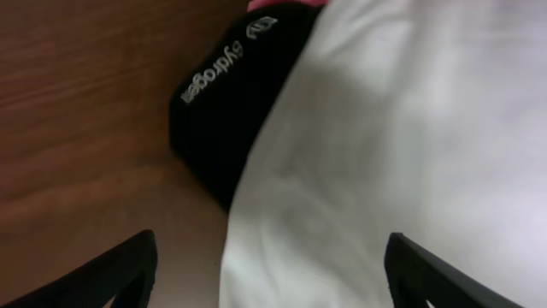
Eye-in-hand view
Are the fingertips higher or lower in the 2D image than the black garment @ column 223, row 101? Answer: lower
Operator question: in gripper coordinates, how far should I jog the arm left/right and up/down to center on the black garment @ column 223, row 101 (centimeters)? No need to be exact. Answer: 3 to the left, then 3 up
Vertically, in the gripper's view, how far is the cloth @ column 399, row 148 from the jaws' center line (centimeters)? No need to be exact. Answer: 2 up
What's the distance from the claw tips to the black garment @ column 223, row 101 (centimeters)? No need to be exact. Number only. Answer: 10
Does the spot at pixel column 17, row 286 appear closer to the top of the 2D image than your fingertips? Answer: no
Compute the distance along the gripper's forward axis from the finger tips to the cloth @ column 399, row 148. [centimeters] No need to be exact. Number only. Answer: 4
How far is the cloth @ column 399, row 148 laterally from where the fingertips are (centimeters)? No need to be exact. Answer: 6 to the right
